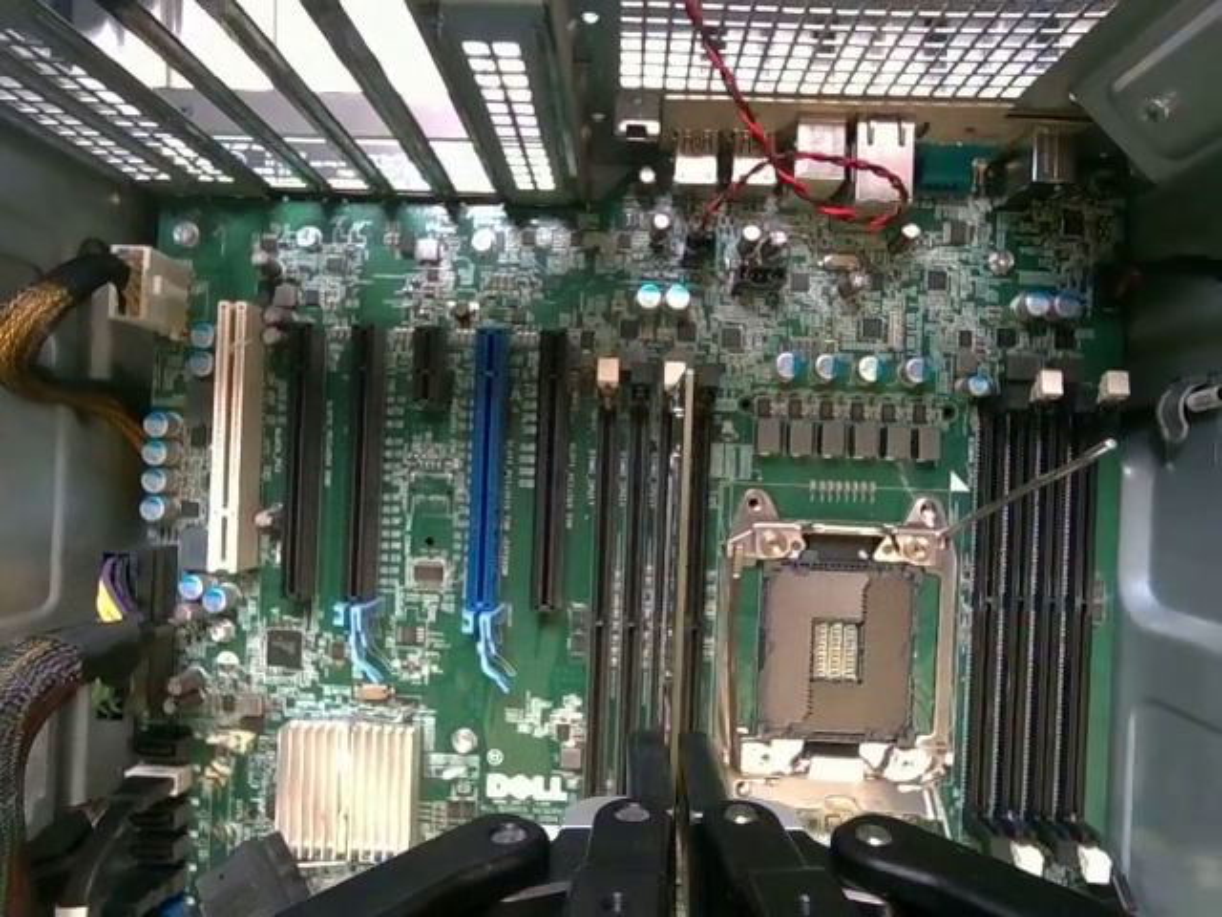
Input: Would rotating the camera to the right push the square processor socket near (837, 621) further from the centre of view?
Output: No
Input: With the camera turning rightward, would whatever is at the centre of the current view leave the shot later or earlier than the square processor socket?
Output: Earlier
